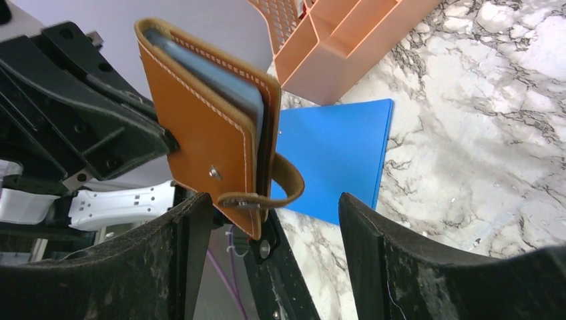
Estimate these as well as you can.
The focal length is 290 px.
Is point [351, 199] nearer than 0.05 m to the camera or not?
No.
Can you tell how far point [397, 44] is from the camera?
About 0.350 m.
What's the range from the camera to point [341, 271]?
About 0.348 m.
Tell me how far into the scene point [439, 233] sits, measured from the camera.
About 0.264 m.
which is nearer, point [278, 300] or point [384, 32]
Point [384, 32].
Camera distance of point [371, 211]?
About 0.113 m.
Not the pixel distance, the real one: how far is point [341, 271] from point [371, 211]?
About 0.263 m.
